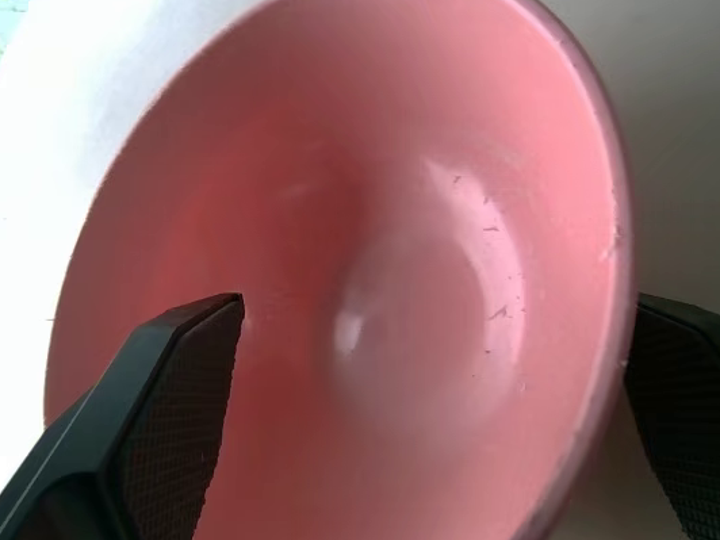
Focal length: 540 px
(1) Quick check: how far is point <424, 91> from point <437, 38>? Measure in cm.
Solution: 1.7 cm
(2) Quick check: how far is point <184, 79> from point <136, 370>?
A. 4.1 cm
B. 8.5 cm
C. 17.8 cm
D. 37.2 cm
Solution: B
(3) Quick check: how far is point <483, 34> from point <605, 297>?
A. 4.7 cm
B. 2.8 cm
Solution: A
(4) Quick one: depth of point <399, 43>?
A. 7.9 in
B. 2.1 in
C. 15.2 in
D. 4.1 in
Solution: D
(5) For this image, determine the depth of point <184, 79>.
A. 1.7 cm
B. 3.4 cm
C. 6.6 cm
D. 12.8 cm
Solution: D
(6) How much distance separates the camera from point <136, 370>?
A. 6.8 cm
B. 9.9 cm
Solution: A
